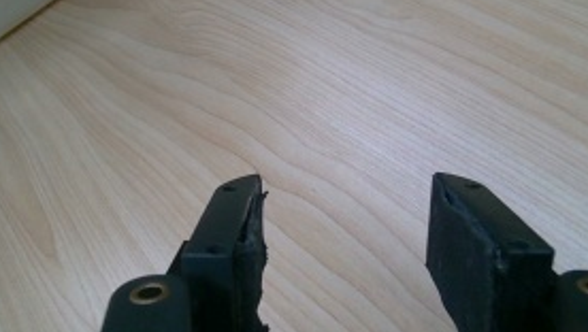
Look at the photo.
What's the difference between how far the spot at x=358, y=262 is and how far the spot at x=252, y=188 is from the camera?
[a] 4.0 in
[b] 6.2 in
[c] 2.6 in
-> a
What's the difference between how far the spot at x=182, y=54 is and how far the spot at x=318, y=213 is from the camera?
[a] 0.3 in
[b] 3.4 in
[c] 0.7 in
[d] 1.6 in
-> b
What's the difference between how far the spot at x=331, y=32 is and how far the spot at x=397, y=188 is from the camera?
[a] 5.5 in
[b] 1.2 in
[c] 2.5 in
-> c
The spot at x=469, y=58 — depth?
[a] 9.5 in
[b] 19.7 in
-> a
